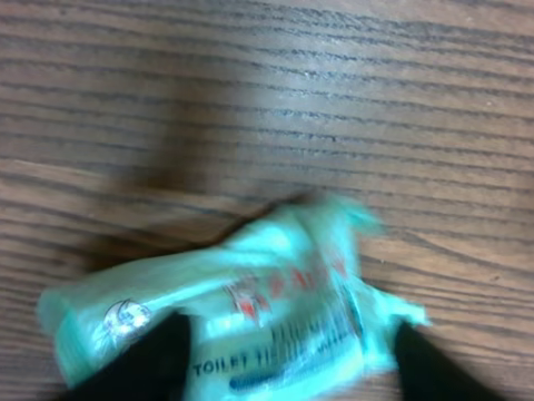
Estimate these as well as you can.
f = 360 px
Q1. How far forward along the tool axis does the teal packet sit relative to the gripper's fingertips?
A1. 1.8 centimeters

